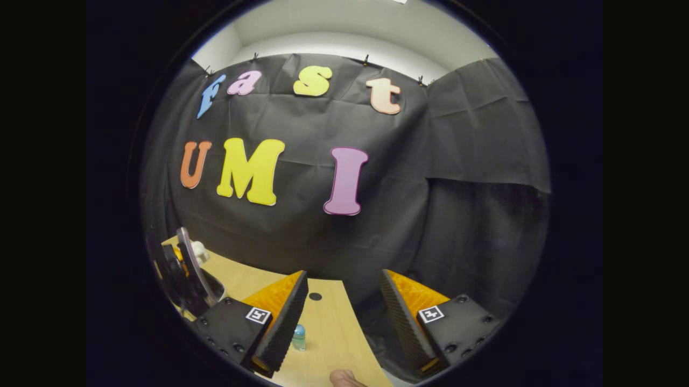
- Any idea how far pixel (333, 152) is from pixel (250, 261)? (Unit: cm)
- Approximately 72.6 centimeters.
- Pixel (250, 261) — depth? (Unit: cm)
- Approximately 78.2 centimeters.
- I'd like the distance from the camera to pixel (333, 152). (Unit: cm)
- Approximately 71.5 centimeters.
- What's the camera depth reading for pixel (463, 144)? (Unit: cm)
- Approximately 63.2 centimeters.
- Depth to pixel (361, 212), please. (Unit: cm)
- Approximately 78.9 centimeters.
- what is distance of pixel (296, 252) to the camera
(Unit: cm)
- Approximately 77.7 centimeters.
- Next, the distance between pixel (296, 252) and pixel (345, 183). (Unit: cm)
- Approximately 41.8 centimeters.
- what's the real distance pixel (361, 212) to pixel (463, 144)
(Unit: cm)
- Approximately 61.8 centimeters.
